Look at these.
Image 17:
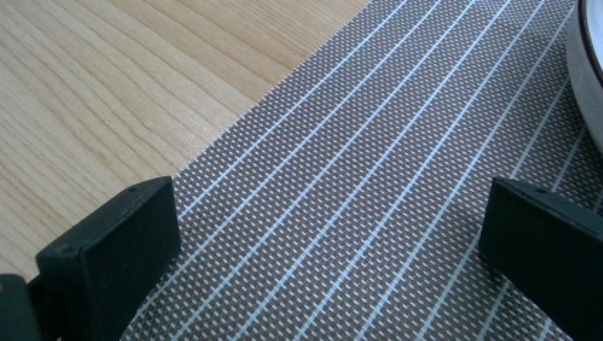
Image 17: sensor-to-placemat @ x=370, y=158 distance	108 millimeters.
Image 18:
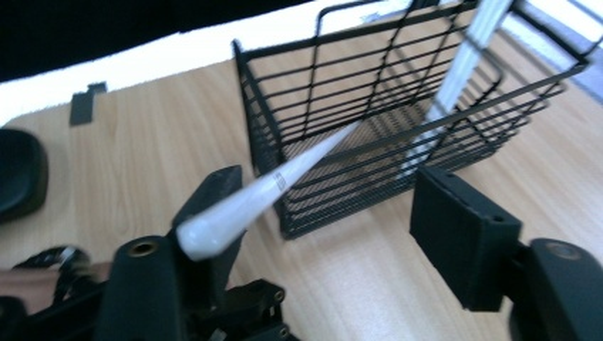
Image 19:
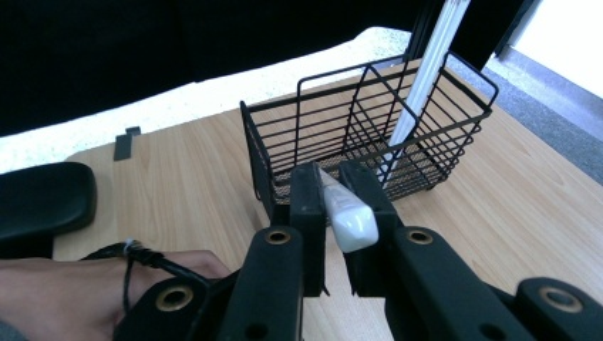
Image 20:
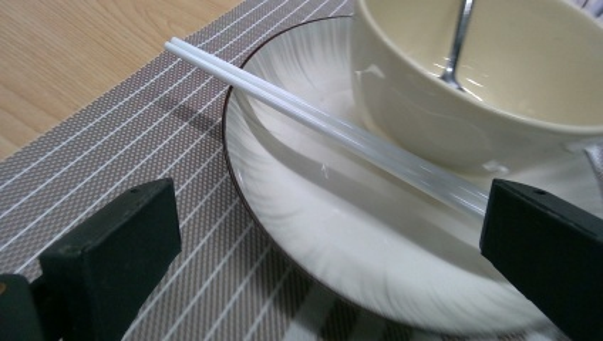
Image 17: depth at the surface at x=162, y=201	76 millimeters.
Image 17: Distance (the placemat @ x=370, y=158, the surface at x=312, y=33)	67 millimeters.
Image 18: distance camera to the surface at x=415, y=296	230 millimeters.
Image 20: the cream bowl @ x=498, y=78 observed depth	163 millimeters.
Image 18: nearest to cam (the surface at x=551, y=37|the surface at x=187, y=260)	The surface at x=187, y=260.
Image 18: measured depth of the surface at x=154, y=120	313 millimeters.
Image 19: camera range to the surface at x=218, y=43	1126 millimeters.
